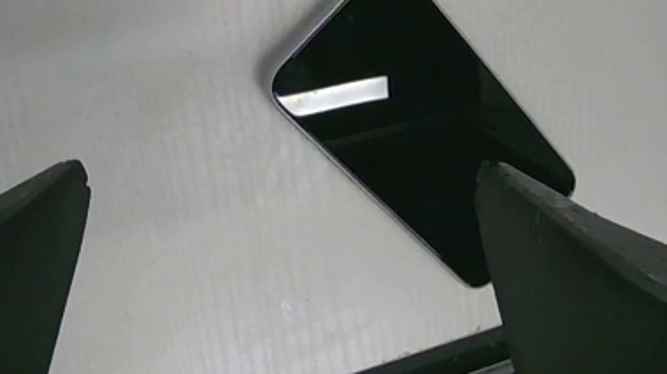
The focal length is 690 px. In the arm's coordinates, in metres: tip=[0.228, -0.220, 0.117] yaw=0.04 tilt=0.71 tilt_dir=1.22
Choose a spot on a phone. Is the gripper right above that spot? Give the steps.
Phone: pixel (383, 85)
Where the gripper would land: (193, 79)
Error right in the picture ≈ 0.072 m
Error up in the picture ≈ -0.006 m
Picture right, in the arm's axes = (cos(yaw), sin(yaw)) = (cos(0.04), sin(0.04)) = (0.999, 0.040)
Picture up, in the arm's axes = (-sin(yaw), cos(yaw)) = (-0.040, 0.999)
Move = error right × picture right + error up × picture up = 0.072 × (0.999, 0.040) + (-0.006) × (-0.040, 0.999) = (0.072, -0.003) m
Goal = tip + move = (0.228, -0.220) + (0.072, -0.003) = (0.300, -0.223) m
Distance to move = √(0.072² + (-0.003)²) = 0.072 m
Lined up (within 0.02 m)? 0.072 ≥ 0.02, so no
